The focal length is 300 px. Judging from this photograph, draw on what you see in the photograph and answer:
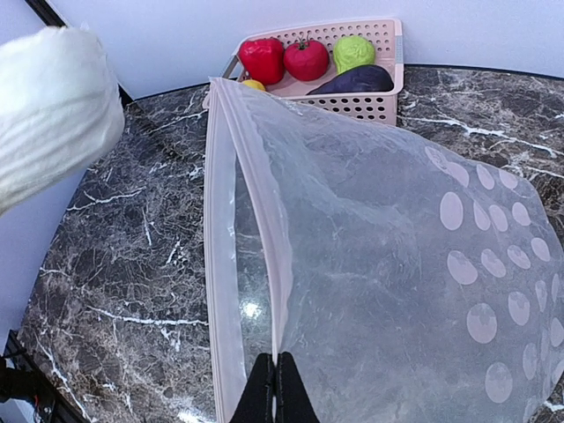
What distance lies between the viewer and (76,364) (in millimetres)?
396

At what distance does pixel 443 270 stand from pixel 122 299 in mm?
444

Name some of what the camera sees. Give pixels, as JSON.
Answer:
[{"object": "bag", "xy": [397, 265]}]

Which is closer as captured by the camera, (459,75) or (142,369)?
(142,369)

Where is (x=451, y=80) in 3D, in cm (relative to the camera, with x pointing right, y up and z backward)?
(28.7, 21.2, -39.8)

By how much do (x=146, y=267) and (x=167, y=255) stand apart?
0.04 metres

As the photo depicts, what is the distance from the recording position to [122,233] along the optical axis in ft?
1.63

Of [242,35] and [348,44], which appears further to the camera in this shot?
[242,35]

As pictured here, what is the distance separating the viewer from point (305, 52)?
1.481 feet

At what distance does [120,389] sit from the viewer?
0.35 m

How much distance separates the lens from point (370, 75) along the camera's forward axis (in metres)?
0.35

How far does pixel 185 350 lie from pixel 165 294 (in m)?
0.09

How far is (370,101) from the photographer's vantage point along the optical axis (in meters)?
0.34

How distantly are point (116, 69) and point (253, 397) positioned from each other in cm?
87.3

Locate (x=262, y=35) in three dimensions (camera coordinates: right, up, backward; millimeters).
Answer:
(-22, 333, -505)

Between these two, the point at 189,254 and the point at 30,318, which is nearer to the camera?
the point at 189,254

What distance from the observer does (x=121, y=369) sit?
363 mm

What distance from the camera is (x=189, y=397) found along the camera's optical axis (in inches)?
12.37
